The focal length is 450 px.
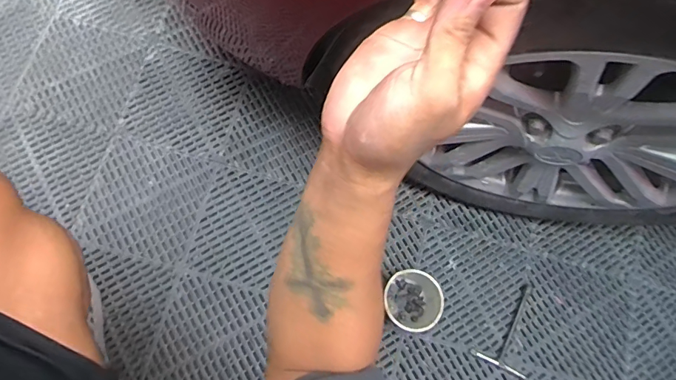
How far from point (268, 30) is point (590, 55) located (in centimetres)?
56.2

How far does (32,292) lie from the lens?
412mm

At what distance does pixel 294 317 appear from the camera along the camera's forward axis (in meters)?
0.365

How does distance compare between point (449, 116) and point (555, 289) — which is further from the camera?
point (555, 289)

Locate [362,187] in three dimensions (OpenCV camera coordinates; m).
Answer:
(0.015, -0.002, 0.281)

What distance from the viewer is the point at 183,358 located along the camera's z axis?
0.759 meters

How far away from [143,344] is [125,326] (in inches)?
1.73

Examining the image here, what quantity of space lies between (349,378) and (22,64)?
88.6 cm

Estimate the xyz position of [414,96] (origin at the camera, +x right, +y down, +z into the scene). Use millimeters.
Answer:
(40, -49, 232)

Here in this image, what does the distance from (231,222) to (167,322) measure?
0.662 feet

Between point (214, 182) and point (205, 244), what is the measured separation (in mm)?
114

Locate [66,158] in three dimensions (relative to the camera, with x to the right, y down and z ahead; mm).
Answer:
(-501, -58, 820)

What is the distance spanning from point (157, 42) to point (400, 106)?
0.793 metres

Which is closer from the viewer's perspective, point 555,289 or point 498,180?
point 498,180

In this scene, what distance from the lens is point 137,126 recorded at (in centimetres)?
84.1

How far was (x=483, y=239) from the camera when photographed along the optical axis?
2.741 feet

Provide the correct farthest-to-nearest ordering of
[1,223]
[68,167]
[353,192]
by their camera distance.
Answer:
[68,167] → [1,223] → [353,192]

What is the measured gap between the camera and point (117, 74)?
2.851ft

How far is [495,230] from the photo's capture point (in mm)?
838

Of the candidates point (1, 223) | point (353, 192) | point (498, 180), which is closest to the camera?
point (353, 192)

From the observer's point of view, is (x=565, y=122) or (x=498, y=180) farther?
(x=498, y=180)

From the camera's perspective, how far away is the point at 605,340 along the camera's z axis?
0.810 meters

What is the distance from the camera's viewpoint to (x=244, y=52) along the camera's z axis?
32.14 inches
